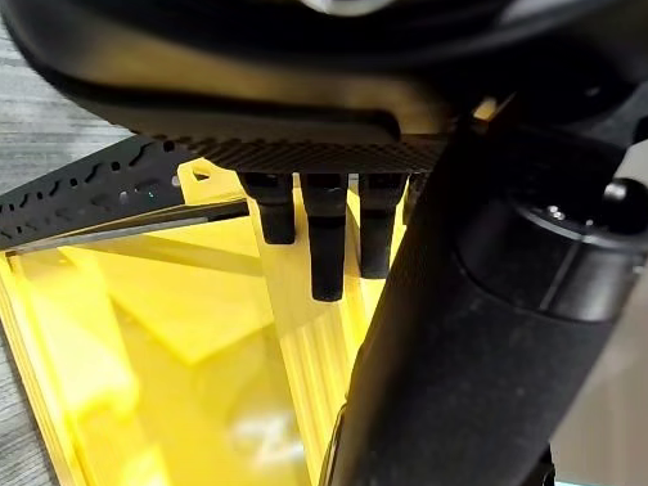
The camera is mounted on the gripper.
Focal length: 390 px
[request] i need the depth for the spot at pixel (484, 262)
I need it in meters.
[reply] Somewhere near 0.06 meters.
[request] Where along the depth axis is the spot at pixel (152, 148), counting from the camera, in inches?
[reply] The camera is 9 inches from the spot at pixel (152, 148).
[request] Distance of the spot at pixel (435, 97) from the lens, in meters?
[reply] 0.06 meters, roughly.
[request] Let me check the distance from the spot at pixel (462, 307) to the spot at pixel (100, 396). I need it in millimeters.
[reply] Close to 595 millimeters.
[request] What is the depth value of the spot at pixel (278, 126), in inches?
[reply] It's about 3 inches away.
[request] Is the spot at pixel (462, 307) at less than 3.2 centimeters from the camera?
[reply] no
